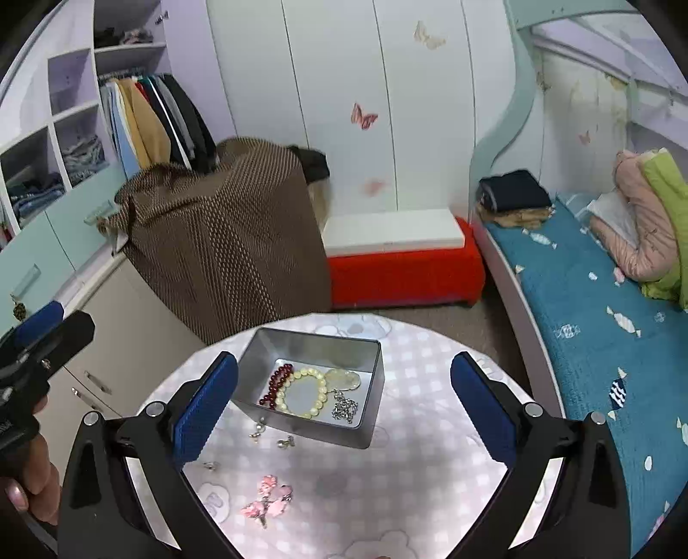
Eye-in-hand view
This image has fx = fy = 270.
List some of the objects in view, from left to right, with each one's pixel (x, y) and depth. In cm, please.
- brown patterned cloth: [230, 250], 60.7 cm
- gray rectangular box: [268, 348], 30.8 cm
- dark red bead bracelet: [277, 379], 30.5 cm
- folded black clothing: [313, 163], 102.4 cm
- pale jade bangle: [322, 397], 27.6 cm
- folded black clothing: [518, 189], 89.8 cm
- brown patterned cloth: [534, 218], 89.7 cm

